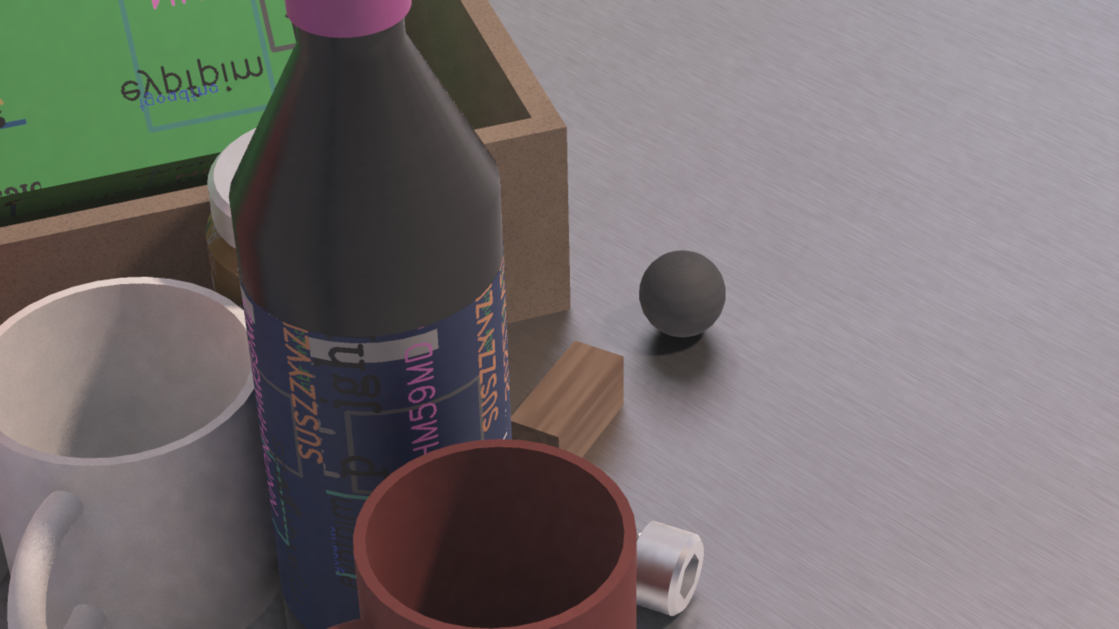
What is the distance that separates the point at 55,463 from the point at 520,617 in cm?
13.2

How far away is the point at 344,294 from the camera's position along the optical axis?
1.810ft

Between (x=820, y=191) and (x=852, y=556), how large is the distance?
0.189 meters

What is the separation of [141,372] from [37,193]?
108 mm

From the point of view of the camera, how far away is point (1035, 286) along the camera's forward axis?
0.780 metres

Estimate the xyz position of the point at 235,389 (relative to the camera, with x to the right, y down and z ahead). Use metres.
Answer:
(-0.097, 0.022, 0.674)

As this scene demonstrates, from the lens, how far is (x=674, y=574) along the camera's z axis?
2.118 ft

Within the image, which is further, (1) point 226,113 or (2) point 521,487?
(1) point 226,113

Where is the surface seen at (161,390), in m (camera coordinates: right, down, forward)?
(-0.121, 0.023, 0.689)

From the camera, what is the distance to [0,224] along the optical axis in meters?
0.815

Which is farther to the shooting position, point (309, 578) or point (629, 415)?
point (629, 415)

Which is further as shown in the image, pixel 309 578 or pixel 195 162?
pixel 195 162

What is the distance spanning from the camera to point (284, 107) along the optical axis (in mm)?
546

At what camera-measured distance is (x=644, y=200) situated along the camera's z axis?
2.704 ft

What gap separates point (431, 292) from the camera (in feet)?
1.827

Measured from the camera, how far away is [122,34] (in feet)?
2.485

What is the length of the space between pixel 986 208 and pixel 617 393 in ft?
0.570
